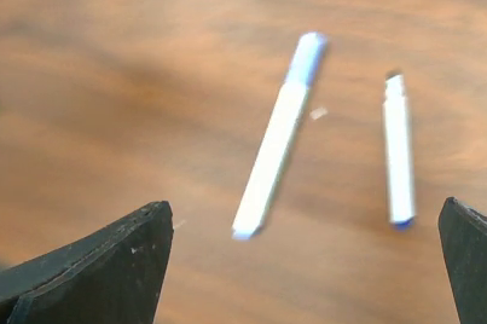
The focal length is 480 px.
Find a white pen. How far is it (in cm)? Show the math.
Pixel: (294, 92)
Endpoints: (243, 238), (315, 33)
Span in pixels = √((315 − 243)² + (238 − 33)²) = 217 px
Actual span ≈ 12.8 cm
Distance = focal length × actual span ÷ span in pixels = 480 × 12.8 ÷ 217 = 28.3 cm
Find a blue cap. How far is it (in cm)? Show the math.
Pixel: (313, 44)
Endpoints: (299, 81), (316, 33)
Span in pixels = √((316 − 299)² + (81 − 33)²) = 51 px
Actual span ≈ 3.0 cm
Distance = focal length × actual span ÷ span in pixels = 480 × 3.0 ÷ 51 = 28.2 cm
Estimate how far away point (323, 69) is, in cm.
27.5
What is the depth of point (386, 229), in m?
0.270
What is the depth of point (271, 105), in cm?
28.1
